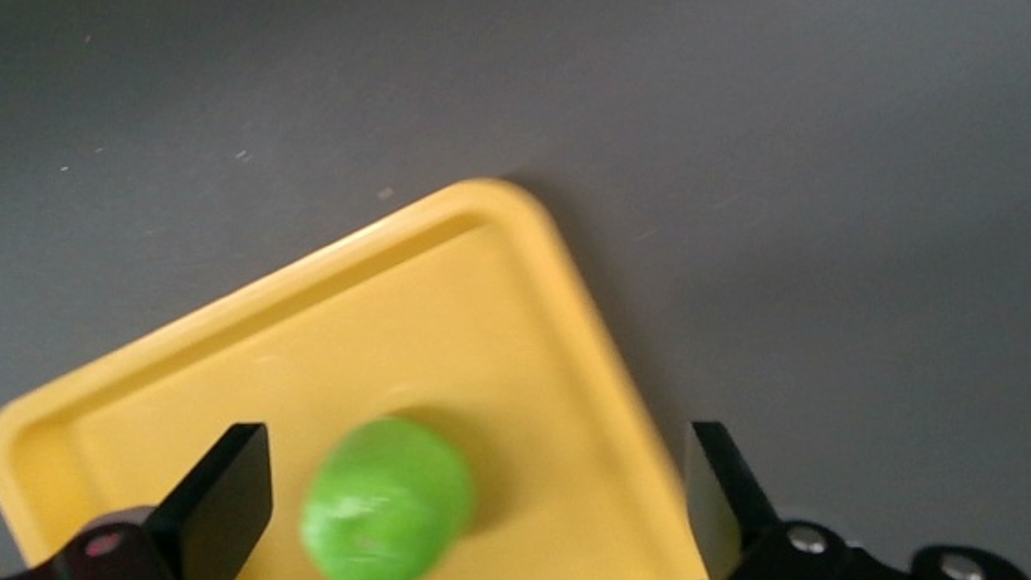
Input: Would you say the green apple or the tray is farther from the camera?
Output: tray
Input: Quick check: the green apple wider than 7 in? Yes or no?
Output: No
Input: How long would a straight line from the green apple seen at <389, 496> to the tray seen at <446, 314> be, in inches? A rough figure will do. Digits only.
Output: 3
